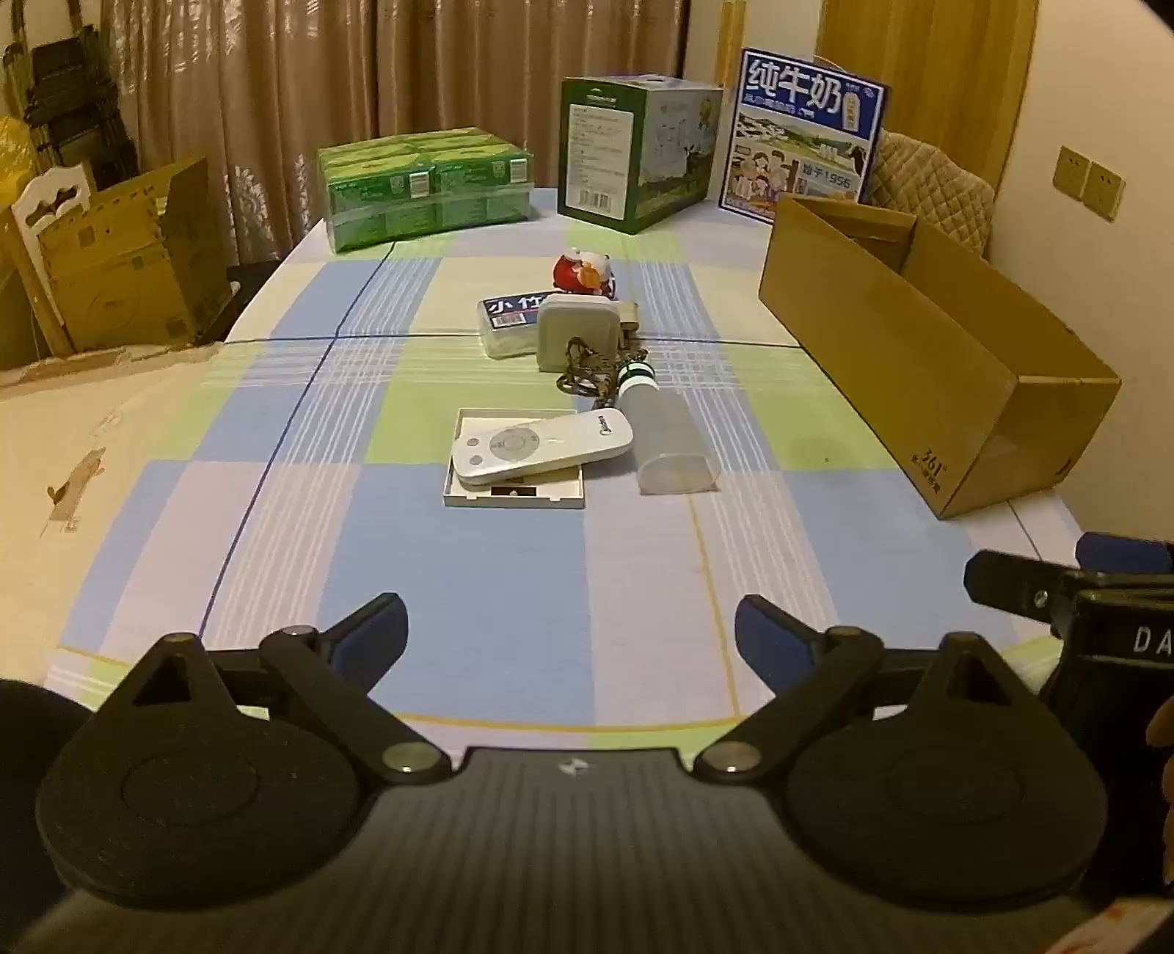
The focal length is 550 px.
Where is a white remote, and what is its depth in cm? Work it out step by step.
Location: (593, 435)
Opposite edges: (453, 463), (630, 428)
Apparent size = sqrt((630 - 453)^2 + (463 - 428)^2) = 180 px
True size: about 11.8 cm
Depth = focal length * true size / apparent size = 550 * 11.8 / 180 = 36.1 cm
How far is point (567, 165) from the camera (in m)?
0.666
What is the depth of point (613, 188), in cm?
65.4
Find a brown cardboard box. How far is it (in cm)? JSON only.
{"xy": [980, 392], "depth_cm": 29.0}
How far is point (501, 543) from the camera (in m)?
0.319
